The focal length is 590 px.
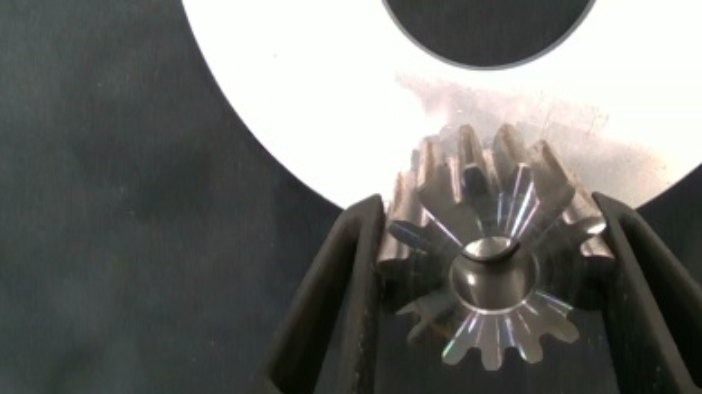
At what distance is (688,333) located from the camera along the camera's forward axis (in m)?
0.082

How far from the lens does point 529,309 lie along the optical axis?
10.4cm

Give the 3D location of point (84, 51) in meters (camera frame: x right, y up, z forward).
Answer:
(-0.064, 0.035, 0.157)

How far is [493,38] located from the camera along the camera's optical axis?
13.3 cm

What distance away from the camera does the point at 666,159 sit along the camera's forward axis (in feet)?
0.425

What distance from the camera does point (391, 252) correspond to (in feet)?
0.347

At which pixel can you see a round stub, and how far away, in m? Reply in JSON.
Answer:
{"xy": [489, 270], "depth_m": 0.104}

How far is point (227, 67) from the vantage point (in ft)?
0.471

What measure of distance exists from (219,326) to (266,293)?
0.78 inches

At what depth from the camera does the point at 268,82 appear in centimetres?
14.3

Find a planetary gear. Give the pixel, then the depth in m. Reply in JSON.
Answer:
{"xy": [489, 203], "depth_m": 0.102}

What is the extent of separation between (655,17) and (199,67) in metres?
0.106

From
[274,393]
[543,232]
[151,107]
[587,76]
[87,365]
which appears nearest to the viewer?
[274,393]

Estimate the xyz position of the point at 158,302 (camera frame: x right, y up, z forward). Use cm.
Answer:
(-5.6, -3.2, 18.0)

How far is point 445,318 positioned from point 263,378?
0.137ft

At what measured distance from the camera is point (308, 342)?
8.8 cm

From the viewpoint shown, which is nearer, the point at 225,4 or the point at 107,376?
the point at 225,4

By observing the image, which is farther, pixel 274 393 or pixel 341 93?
pixel 341 93
